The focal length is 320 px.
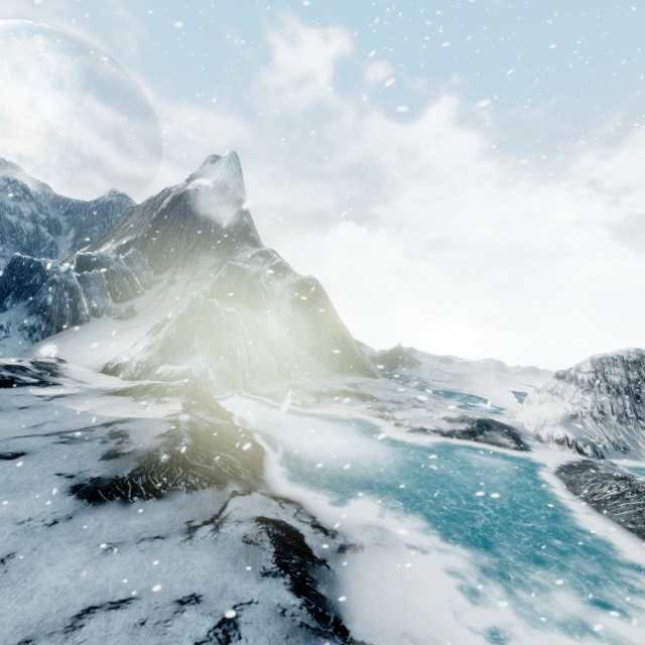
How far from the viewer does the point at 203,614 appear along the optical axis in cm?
401

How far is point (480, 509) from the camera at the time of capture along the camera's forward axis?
871 cm

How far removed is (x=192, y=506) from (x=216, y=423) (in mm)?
4310

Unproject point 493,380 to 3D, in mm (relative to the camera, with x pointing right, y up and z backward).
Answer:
(21171, -7182, -39969)

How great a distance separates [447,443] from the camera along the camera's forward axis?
1396 cm

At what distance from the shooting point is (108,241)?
40406mm

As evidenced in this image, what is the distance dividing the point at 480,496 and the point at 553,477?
141 inches

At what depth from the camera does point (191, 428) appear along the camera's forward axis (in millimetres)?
9508

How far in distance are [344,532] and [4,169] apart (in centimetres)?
10662

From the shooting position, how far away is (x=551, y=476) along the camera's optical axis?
1112 centimetres

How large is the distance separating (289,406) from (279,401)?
0.91 meters

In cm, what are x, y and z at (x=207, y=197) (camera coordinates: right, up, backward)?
(-1759, 1912, -4916)

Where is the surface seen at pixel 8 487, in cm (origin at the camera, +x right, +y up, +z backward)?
(-615, -323, -632)

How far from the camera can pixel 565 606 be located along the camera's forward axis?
559 centimetres

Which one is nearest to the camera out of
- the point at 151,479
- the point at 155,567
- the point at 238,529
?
the point at 155,567

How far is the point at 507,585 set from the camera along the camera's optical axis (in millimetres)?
5941

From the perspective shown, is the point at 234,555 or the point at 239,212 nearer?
the point at 234,555

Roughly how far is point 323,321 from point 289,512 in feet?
89.6

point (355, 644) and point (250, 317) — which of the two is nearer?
point (355, 644)

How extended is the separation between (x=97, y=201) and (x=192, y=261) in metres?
47.7

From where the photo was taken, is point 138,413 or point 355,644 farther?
point 138,413

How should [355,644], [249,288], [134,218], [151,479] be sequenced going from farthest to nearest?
[134,218], [249,288], [151,479], [355,644]

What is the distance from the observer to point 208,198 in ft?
161
